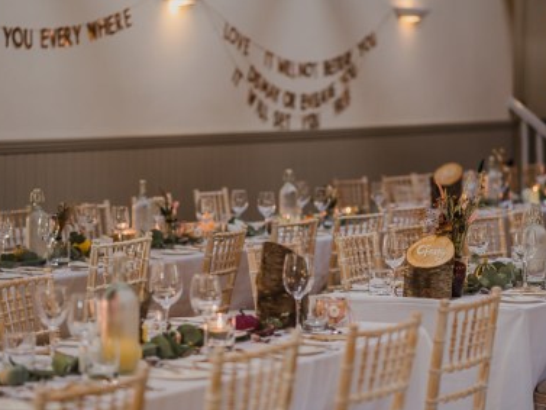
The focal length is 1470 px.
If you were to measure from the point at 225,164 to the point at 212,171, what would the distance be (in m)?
0.18

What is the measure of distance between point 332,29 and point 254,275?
7445 mm

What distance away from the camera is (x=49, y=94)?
10181 millimetres

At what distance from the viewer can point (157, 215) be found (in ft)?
27.7

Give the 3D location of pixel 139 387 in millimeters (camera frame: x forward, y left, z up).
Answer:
(3311, 298, -409)

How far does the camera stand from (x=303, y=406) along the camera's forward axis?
14.8ft

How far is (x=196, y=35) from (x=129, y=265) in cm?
532

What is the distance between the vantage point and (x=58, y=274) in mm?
6705

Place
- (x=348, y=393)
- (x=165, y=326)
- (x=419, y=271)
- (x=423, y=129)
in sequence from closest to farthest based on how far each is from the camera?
1. (x=348, y=393)
2. (x=165, y=326)
3. (x=419, y=271)
4. (x=423, y=129)

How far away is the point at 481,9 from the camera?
52.5 feet

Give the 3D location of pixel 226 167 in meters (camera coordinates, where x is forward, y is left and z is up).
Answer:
(12.00, 0.38, 0.31)

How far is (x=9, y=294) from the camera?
202 inches

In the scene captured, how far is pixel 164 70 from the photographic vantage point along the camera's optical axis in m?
11.3

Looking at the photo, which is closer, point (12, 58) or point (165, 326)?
point (165, 326)

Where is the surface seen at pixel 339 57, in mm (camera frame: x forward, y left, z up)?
(13553, -613, 1360)

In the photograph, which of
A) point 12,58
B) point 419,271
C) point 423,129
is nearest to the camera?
point 419,271

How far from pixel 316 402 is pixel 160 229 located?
3.70m

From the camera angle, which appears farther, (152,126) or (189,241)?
(152,126)

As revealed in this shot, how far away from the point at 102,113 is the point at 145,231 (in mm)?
2735

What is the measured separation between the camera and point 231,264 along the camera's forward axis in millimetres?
7538

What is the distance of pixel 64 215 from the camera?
23.6 ft

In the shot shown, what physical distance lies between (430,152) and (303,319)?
1015 centimetres

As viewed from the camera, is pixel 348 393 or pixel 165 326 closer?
pixel 348 393
